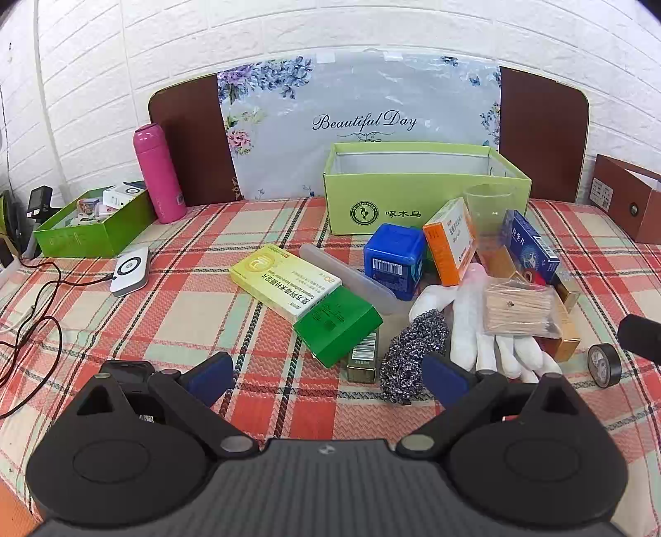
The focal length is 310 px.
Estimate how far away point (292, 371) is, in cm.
25.6
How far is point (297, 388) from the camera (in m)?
0.242
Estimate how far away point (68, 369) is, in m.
0.254
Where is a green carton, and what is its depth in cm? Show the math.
Position in the image: (338, 326)
Opposite edges: (309, 348), (365, 301)
Size in the image = √((365 - 309)² + (348 - 301)²) = 73 px
Physical size ≈ 6.0 cm
Distance = focal length · physical size / size in the image = 310 · 6.0 / 73 = 25.5 cm
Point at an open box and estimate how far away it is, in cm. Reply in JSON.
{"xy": [421, 194], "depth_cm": 36.3}
